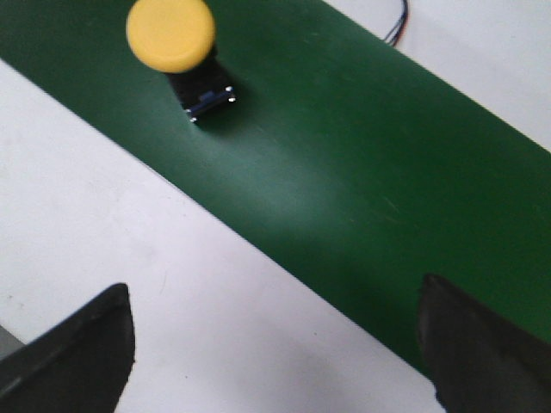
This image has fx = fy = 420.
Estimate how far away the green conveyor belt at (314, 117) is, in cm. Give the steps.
Actual span ~ 14.4 cm
Opposite edges: (233, 227), (374, 37)
Span in the image = sqrt((374 - 233)**2 + (227 - 37)**2) = 237 px
Depth = focal length * actual span / span in the image = 420 * 14.4 / 237 = 25.5 cm
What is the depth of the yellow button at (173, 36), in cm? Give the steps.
Actual span ~ 3.3 cm
Opposite edges: (126, 36), (214, 36)
Span in the image = 214 - 126 = 88 px
Depth = focal length * actual span / span in the image = 420 * 3.3 / 88 = 15.8 cm
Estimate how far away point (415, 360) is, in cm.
24.0
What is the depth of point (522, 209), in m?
0.25
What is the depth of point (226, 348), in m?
0.31
